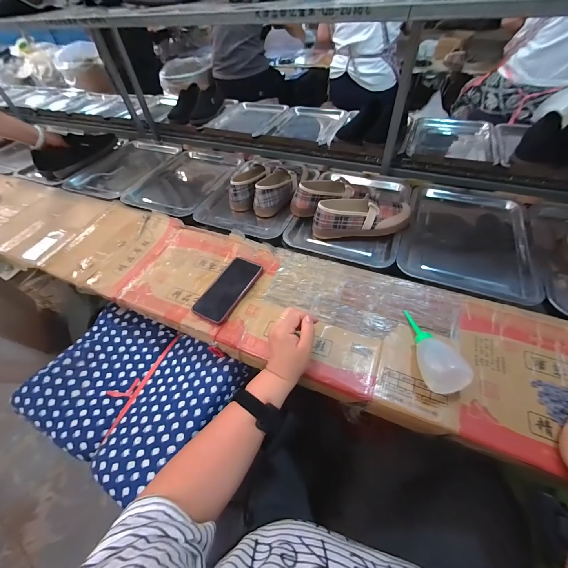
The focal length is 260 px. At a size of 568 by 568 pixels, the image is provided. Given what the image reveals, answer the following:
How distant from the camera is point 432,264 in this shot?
0.607m

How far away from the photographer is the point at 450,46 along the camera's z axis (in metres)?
1.790

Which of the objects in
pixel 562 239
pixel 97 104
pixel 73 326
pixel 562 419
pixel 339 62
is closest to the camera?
pixel 562 419

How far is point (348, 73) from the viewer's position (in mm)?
1509

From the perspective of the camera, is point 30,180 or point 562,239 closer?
point 562,239

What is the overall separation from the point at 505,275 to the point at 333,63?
5.414 feet

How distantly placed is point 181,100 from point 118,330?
117.4 centimetres

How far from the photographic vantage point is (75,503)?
35.50 inches

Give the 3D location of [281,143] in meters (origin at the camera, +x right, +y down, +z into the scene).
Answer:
(-0.012, -0.564, 1.054)

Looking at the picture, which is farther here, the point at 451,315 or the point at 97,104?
the point at 97,104

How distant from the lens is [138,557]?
0.732 feet

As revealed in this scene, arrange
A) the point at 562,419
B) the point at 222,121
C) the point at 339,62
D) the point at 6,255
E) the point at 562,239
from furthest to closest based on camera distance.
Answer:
the point at 339,62
the point at 222,121
the point at 6,255
the point at 562,239
the point at 562,419

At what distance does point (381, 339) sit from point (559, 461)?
0.266m

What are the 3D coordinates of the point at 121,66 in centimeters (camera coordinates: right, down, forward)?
(-62.3, -83.4, 100.7)

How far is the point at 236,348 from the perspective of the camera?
48.5cm

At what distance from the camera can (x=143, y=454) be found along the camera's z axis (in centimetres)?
44.6

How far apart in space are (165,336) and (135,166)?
79.8cm

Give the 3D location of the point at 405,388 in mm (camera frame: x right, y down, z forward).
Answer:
(196, 169, 422)

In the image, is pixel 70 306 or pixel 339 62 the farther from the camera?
pixel 339 62

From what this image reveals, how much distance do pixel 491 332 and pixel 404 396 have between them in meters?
0.220

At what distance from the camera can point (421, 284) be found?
545 mm

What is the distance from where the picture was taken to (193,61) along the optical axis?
82.35 inches

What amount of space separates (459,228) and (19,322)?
159.4 centimetres
